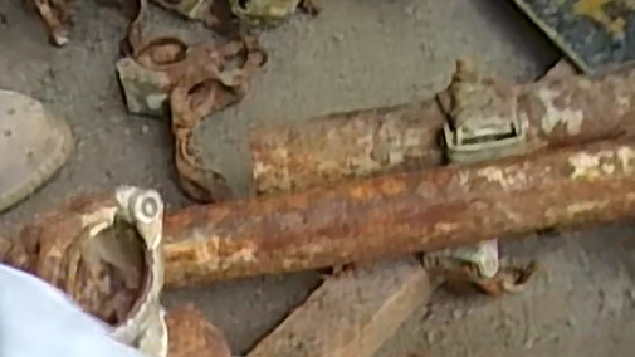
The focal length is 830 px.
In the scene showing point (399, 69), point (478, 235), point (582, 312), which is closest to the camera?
point (478, 235)

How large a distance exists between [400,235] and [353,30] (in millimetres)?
343

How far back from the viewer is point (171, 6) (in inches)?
30.79

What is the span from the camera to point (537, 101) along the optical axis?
1.697ft

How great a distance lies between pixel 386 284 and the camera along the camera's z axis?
54.8 centimetres

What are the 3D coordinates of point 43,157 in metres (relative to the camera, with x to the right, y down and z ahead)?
(-0.217, -0.016, 0.655)

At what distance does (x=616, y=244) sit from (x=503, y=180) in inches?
6.81

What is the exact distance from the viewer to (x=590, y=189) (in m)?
0.471

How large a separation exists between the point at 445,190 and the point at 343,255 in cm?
7.0

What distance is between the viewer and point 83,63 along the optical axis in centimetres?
75.2

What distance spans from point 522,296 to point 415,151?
0.139m

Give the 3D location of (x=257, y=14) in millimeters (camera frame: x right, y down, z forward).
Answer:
(-54, -145, 735)

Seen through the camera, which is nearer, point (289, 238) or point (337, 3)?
point (289, 238)

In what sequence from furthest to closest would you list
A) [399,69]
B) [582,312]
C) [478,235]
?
[399,69] → [582,312] → [478,235]

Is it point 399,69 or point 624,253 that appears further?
point 399,69

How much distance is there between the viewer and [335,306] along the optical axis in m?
0.545

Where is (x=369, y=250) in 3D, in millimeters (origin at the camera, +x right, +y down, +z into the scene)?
(30, 42, 488)

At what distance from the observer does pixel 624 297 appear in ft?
1.911

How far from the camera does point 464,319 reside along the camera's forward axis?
57.6cm

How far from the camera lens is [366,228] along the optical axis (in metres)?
0.480

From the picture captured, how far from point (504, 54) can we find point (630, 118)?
8.59 inches

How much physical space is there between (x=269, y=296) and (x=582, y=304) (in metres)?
0.217
